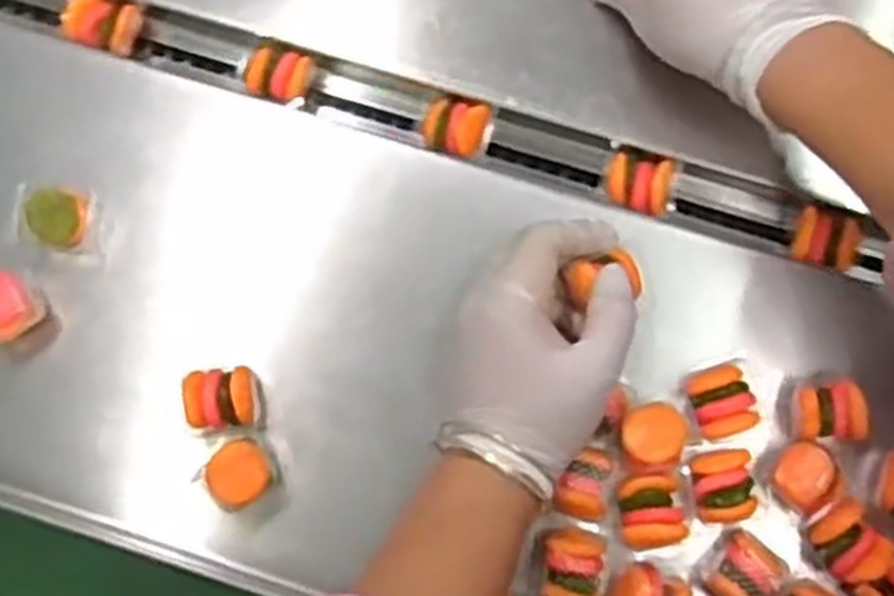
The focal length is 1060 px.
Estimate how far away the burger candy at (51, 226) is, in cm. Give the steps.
Edge pixels: (17, 217), (95, 217)
Actual size: about 4.0 cm
Size in the image = 95 - 17 = 78 px
Distance = focal length * actual size / size in the image = 1060 * 4.0 / 78 = 54.4 cm
